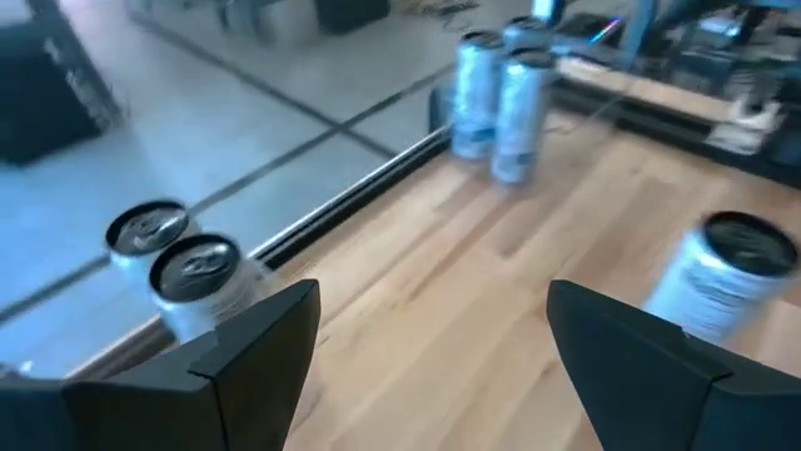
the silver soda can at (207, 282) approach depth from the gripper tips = 117 millimeters
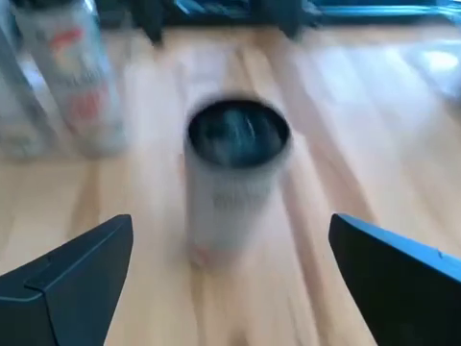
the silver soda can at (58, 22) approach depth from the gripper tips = 140 millimeters
